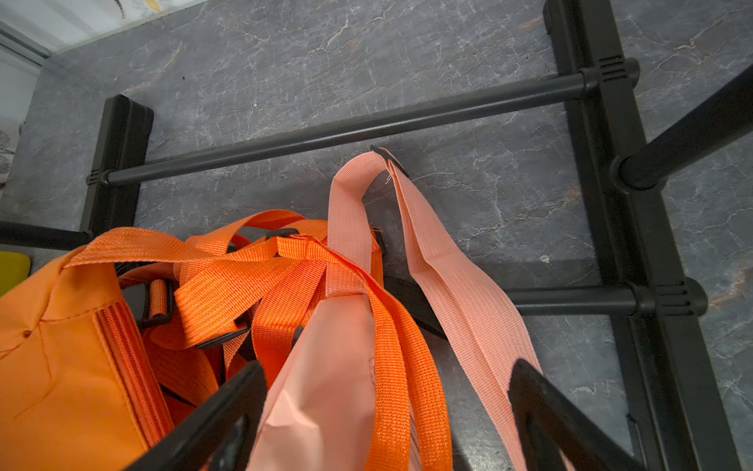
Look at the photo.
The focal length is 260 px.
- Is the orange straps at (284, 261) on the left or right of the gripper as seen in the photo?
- left
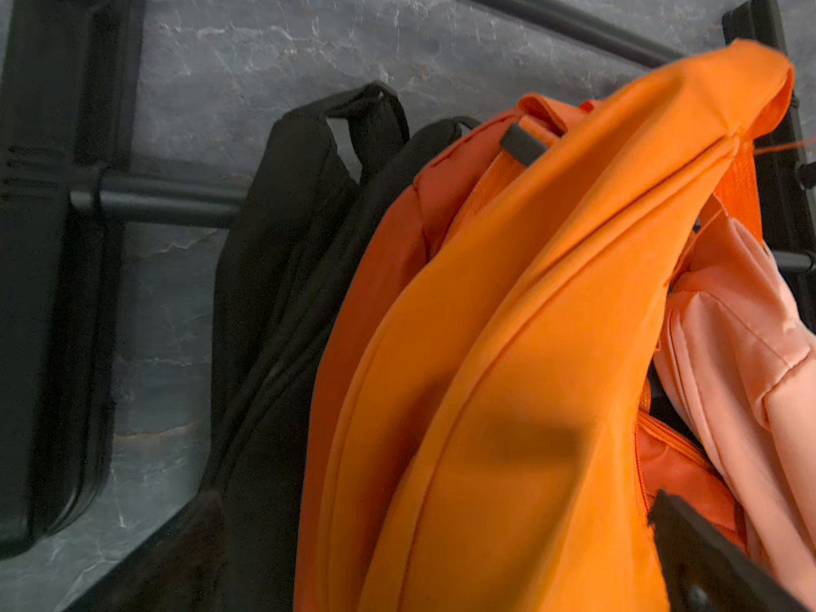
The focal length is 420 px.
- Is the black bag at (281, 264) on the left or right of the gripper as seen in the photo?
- left
